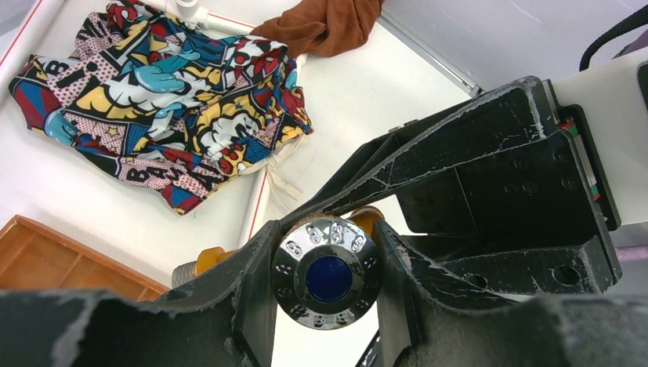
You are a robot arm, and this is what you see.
Distance of pixel (362,203) relative to pixel (372,47), in m? A rough figure will do. Reply in plain English.
=> Straight-line distance, pixel (372,47) to pixel (362,203): 0.57 metres.
Distance of pixel (570,37) relative to pixel (504,234), in m? A rough figure will do. Reply in plain English.
=> Straight-line distance, pixel (504,234) to pixel (570,37): 0.59 metres.
Distance of pixel (512,245) relative to pixel (236,63), in m? A rough figure will do. Reply in plain English.
=> Straight-line distance, pixel (236,63) to pixel (512,245): 0.45 metres.
What's the z-distance of pixel (372,47) from the camera, in m? A rough figure will do. Reply in plain English.
=> Pixel (372,47) appears at a camera distance of 0.64 metres.
If I'm looking through this camera, how far away is pixel (362,203), in m? A rough figure will do. Reply in plain English.
=> The picture puts pixel (362,203) at a depth of 0.15 metres.
Am I right that pixel (171,355) is closer to the camera than pixel (236,63), or not? Reply YES or NO.
=> YES
farther from camera: pixel (512,245) than pixel (570,37)? Reply YES or NO.
=> NO
distance from camera to pixel (504,234), in m? A rough figure will do. Reply in plain English.
=> Pixel (504,234) has a depth from the camera of 0.15 metres.
